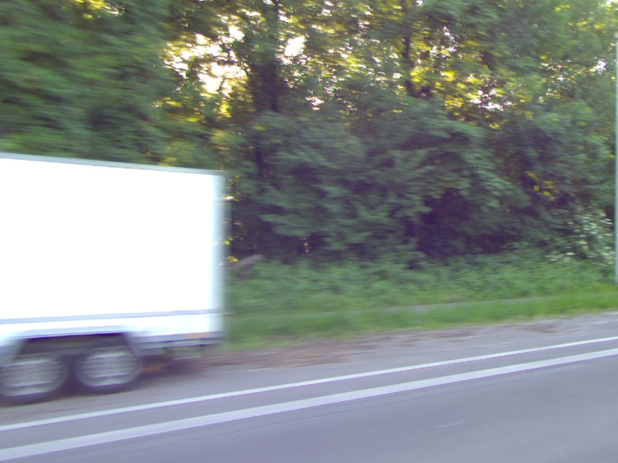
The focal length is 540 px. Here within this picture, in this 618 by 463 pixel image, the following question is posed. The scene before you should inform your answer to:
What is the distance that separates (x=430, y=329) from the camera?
892 centimetres

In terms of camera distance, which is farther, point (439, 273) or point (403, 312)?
point (439, 273)

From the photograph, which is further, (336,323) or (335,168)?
(335,168)

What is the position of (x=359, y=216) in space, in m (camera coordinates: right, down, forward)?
(1.47, -0.43, 15.55)

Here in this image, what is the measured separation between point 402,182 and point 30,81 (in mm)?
10329

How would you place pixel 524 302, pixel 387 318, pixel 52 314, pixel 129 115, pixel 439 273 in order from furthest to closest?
1. pixel 439 273
2. pixel 129 115
3. pixel 524 302
4. pixel 387 318
5. pixel 52 314

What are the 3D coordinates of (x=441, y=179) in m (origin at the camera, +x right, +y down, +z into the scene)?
(4.05, -1.52, 16.16)

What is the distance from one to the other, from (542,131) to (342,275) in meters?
8.82

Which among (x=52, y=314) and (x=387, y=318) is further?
(x=387, y=318)

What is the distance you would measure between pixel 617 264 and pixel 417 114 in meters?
10.1

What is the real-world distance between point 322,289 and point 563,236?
1093cm

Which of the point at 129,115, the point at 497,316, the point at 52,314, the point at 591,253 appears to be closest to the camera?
the point at 52,314

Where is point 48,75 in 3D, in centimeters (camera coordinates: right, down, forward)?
(-470, -271, 989)

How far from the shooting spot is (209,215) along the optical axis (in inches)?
243

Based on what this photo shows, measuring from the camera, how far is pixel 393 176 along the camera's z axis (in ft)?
50.3

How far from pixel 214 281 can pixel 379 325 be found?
4.08 m

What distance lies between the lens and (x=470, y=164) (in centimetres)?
1620

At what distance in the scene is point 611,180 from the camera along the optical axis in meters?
21.0

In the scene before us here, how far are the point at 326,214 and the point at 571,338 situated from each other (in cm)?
1105

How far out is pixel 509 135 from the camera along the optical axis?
18.0 meters

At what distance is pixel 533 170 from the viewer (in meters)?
20.5

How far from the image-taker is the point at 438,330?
8.92 metres

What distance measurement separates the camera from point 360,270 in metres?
15.3
